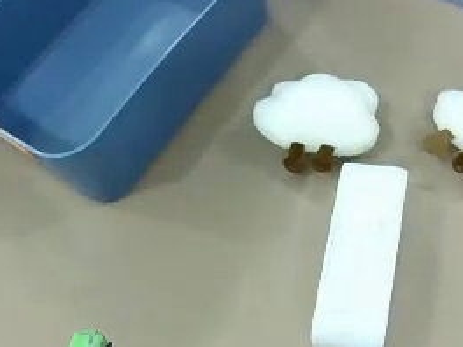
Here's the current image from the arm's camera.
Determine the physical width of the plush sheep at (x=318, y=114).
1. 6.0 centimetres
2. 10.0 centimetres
2
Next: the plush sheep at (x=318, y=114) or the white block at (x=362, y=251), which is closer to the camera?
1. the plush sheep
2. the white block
2
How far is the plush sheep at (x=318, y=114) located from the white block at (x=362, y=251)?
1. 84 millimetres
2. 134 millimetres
2
